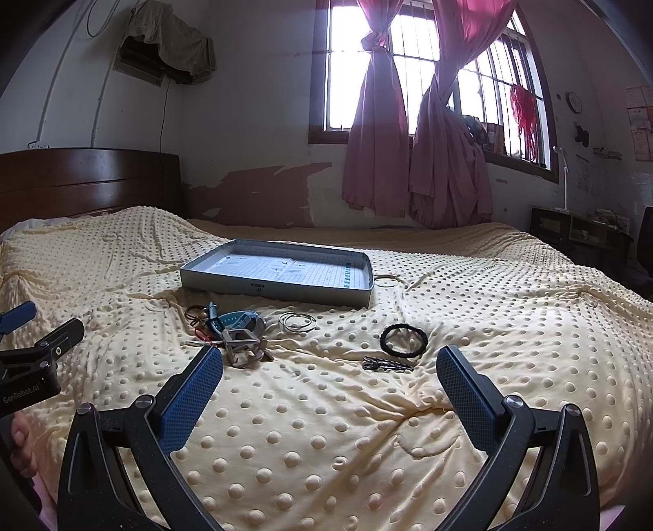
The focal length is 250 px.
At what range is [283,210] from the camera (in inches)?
55.84

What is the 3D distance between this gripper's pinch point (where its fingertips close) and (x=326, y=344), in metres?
0.167

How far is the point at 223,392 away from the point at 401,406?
0.148 meters

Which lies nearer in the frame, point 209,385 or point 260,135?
point 209,385

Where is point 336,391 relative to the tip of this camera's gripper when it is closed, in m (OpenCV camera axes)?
(0.006, 0.059, 0.063)

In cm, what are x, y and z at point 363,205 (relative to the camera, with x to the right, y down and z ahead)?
(18.5, -37.1, 128.1)

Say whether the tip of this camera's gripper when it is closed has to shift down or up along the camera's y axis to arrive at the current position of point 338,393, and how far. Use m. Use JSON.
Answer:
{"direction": "down", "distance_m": 0.060}

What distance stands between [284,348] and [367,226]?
3.907ft

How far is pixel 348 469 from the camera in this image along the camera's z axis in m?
0.127

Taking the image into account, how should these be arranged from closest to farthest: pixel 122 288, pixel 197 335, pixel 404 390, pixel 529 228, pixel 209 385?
1. pixel 209 385
2. pixel 404 390
3. pixel 197 335
4. pixel 122 288
5. pixel 529 228

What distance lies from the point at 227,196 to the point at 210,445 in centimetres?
152.1

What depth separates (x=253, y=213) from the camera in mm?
1441

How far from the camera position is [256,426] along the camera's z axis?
15.4 cm

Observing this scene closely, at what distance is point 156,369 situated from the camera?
0.202 meters

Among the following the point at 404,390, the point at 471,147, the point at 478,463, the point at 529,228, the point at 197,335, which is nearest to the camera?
the point at 478,463

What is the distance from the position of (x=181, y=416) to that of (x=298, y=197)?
4.655 ft

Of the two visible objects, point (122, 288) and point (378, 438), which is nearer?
point (378, 438)

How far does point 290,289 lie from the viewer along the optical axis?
0.388m

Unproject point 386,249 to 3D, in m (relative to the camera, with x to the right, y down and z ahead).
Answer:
(0.256, -0.116, 1.080)

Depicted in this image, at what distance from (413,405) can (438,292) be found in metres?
0.323

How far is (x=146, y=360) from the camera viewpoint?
0.687 feet

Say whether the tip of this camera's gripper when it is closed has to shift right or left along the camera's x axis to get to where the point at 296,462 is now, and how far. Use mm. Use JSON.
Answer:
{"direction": "left", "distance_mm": 21}

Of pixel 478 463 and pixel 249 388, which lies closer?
pixel 478 463

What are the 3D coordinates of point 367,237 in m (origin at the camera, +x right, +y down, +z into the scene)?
(0.195, -0.188, 1.233)

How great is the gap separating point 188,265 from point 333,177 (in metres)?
1.086

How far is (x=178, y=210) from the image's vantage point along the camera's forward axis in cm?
133.3

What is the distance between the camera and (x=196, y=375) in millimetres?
84
